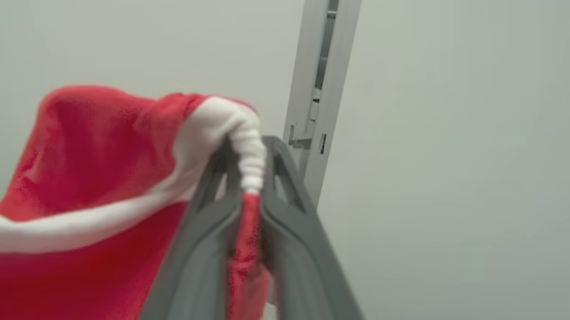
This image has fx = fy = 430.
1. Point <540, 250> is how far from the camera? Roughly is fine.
69 centimetres
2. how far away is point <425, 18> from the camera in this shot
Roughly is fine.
63 centimetres
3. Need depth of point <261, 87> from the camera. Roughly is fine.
71 centimetres
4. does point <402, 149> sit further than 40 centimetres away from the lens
Yes
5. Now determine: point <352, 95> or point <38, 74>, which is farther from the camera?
Point <38, 74>
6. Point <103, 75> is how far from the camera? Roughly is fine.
76 centimetres
